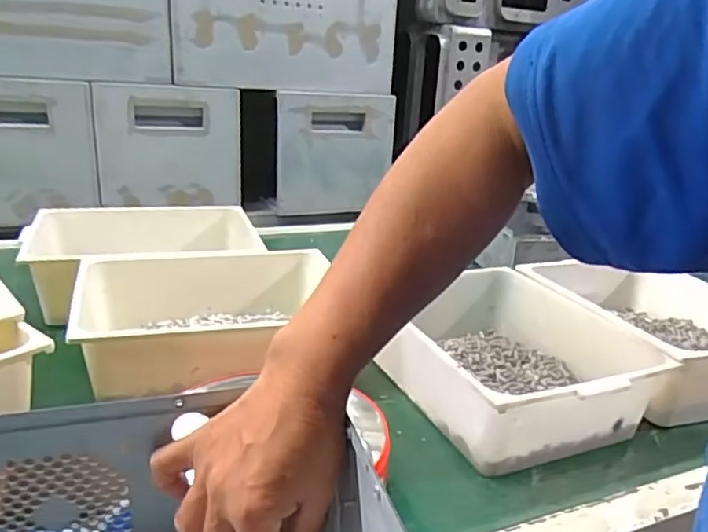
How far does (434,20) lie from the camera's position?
61.06 inches

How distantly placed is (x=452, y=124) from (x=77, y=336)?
521mm

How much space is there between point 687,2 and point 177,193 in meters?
1.35

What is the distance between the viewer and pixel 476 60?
5.084ft

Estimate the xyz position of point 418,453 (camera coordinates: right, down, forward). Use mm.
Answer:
(75, 217, 700)

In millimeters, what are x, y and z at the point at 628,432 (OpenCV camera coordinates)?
(336, 204, 726)

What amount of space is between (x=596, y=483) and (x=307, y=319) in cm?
49.3

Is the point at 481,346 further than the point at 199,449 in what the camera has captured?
Yes

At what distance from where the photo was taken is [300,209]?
1567 mm

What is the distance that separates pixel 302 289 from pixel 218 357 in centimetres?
28.7

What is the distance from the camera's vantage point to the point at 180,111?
4.616 feet

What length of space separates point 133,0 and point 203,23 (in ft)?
0.47

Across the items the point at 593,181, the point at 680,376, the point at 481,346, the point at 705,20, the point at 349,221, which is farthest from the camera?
the point at 349,221

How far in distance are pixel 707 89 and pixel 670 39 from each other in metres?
0.03

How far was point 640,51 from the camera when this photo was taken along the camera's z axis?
9.79 inches

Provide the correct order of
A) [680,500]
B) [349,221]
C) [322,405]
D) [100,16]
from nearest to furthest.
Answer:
1. [322,405]
2. [680,500]
3. [100,16]
4. [349,221]

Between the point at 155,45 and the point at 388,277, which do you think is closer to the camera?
the point at 388,277

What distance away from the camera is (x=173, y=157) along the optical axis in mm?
1433

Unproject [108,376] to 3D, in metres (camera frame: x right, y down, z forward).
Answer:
(-0.274, 0.124, 0.704)

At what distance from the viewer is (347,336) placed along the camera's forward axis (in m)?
0.32

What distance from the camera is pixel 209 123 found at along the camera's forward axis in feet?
4.70

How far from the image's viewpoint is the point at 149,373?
2.364 feet

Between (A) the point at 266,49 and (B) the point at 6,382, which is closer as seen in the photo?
(B) the point at 6,382
